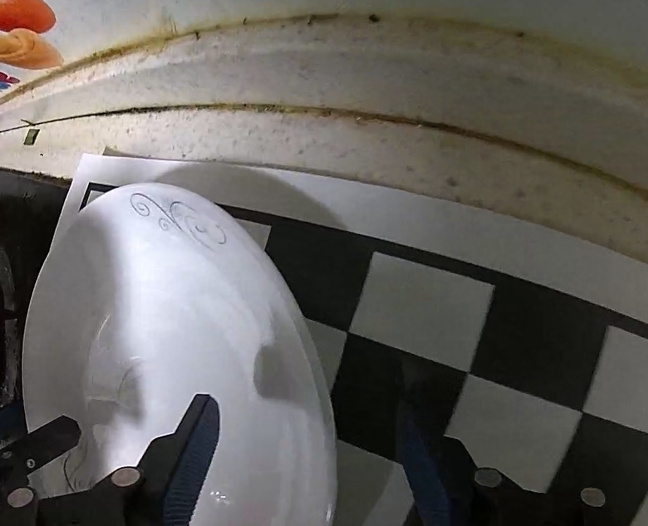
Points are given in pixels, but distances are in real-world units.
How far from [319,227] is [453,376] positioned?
7.2 centimetres

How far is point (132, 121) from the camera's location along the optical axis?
20.2 centimetres

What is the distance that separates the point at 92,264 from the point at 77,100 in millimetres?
122

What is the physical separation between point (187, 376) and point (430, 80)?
0.151 meters

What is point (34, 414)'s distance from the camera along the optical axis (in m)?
0.167

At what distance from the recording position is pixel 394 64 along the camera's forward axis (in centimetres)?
10.3

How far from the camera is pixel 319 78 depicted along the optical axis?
125 mm

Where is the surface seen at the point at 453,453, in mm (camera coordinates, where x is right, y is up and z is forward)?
(33, -47, 81)

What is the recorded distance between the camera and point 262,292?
0.114 m

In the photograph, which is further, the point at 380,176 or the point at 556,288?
the point at 380,176

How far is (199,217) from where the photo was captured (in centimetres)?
12.8

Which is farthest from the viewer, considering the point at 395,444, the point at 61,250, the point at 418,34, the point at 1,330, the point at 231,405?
the point at 1,330

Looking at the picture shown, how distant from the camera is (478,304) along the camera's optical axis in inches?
4.54

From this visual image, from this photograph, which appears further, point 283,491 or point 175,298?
point 175,298

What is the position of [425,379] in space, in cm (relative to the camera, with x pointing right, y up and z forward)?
(3.4, -3.8, 11.8)

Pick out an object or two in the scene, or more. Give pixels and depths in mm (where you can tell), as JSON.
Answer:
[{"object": "checkered mat", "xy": [521, 380], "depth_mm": 106}, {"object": "fruit sticker", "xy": [6, 10]}]

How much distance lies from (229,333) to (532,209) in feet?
0.403

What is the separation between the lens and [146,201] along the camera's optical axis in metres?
0.142
